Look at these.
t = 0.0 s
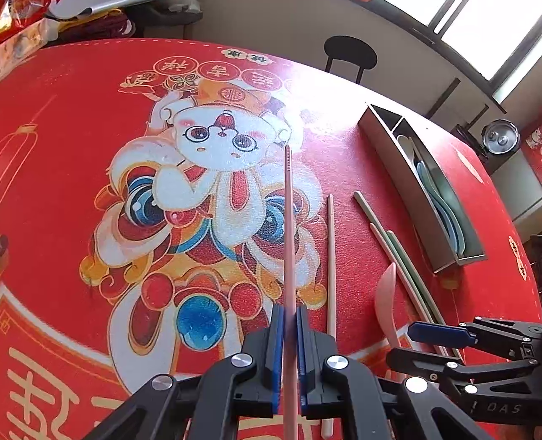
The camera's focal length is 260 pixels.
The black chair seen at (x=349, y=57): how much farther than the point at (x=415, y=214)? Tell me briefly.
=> 54.4 cm more distance.
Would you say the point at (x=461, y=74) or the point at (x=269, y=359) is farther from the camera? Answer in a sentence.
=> That would be the point at (x=461, y=74).
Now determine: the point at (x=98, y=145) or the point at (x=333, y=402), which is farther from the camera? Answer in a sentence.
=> It's the point at (x=98, y=145).
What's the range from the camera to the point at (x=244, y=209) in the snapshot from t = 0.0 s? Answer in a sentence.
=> It's 22.6 cm away.
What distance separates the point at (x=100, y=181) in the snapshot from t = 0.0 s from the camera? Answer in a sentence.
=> It's about 19.9 cm away.
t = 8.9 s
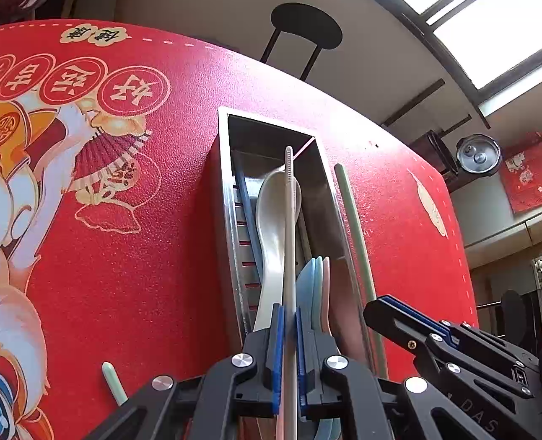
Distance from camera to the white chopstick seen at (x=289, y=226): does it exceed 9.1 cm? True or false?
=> True.
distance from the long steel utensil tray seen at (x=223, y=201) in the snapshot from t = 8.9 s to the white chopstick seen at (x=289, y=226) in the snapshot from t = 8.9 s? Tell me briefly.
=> About 4.1 cm, straight-line.
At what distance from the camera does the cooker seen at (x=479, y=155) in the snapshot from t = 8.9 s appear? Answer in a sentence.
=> Its depth is about 103.4 cm.
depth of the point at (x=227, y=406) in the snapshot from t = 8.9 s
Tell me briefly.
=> 5.5 cm from the camera.
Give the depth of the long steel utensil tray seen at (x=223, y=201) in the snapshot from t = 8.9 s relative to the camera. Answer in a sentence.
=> It's 15.0 cm away.
